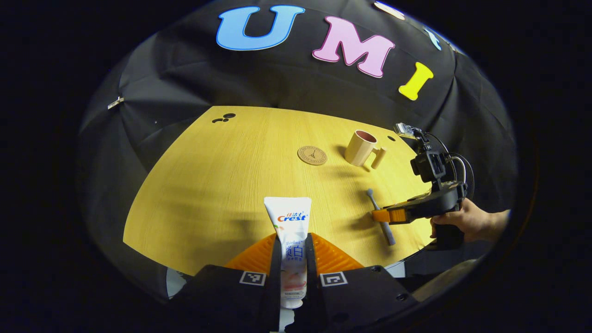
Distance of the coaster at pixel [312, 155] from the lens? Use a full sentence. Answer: Looking through the camera, the coaster at pixel [312, 155] is about 45.5 cm away.
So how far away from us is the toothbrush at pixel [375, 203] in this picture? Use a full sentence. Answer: The toothbrush at pixel [375, 203] lies at roughly 34.8 cm from the camera.
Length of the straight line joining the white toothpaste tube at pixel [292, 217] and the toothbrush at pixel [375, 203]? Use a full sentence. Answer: The estimated distance from the toothbrush at pixel [375, 203] to the white toothpaste tube at pixel [292, 217] is 32.0 cm.
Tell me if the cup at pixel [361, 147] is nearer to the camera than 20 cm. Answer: No.
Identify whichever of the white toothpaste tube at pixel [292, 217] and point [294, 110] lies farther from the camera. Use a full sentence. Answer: Of the white toothpaste tube at pixel [292, 217] and point [294, 110], the one with the larger depth is point [294, 110].
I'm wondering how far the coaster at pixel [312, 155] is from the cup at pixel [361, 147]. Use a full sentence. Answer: Between the cup at pixel [361, 147] and the coaster at pixel [312, 155], the distance is 15.4 cm.
